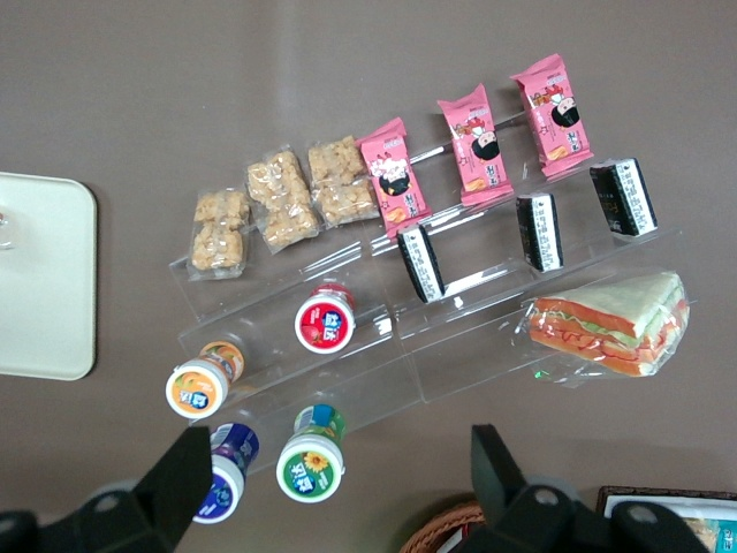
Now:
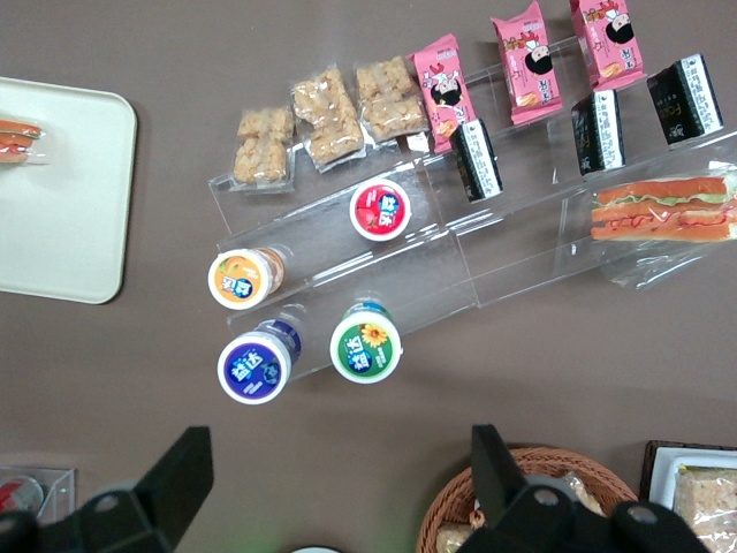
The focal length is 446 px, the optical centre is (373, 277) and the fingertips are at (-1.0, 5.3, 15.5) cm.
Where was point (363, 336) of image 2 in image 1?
[305, 463]
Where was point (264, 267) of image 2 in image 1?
[218, 380]
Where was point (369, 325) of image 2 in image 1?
[310, 453]
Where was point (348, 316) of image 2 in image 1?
[292, 440]
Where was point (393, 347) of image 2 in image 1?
[334, 471]
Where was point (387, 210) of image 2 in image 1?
[330, 326]
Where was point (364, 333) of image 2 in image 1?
[306, 460]
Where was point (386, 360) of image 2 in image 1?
[328, 482]
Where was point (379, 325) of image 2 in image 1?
[320, 453]
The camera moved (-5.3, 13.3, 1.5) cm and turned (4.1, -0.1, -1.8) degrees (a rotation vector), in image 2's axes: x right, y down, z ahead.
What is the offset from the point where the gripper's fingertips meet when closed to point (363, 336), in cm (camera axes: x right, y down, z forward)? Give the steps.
In image 1: (305, 463)
Lens distortion: small
Corrected for the turn = (305, 463) rotated by (-4.1, 0.1, 1.8) degrees = (297, 499)
Shift in y = 499 - 336 = 163 px
Pixels from centre = 499 - 277 = 222 px
Depth = (focal length × move down - pixels from centre × move ahead) / shift = (446 × 13.3 - 222 × 1.5) / 163 = (5931.8 - 333) / 163 = 5598.8 / 163 = 34.3 cm
Right of the camera = (x - centre x) × depth / focal length = (363 - 373) × 34.3 / 446 = -0.8 cm
Down from the camera = (y - centre y) × depth / focal length = (336 - 277) × 34.3 / 446 = 4.5 cm
Offset = (right, down, depth) - fingertips = (-0.8, 4.5, 34.3) - (-1.0, 5.3, 15.5) = (0.2, -0.8, 18.8) cm
Between the fingers? no
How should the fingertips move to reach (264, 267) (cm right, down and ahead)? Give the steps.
In image 1: (218, 380)
Lens distortion: small
Corrected for the turn = (218, 380) rotated by (-4.1, 0.1, 1.8) degrees = (212, 409)
Shift in y = 409 - 267 = 142 px
Pixels from centre = 409 - 277 = 132 px
Depth = (focal length × move down - pixels from centre × move ahead) / shift = (446 × 13.3 - 132 × 1.5) / 142 = (5931.8 - 198) / 142 = 5733.8 / 142 = 40.4 cm
Right of the camera = (x - centre x) × depth / focal length = (264 - 373) × 40.4 / 446 = -9.9 cm
Down from the camera = (y - centre y) × depth / focal length = (267 - 277) × 40.4 / 446 = -0.9 cm
Offset = (right, down, depth) - fingertips = (-9.9, -0.9, 40.4) - (-1.0, 5.3, 15.5) = (-8.9, -6.2, 24.9) cm
Between the fingers? no
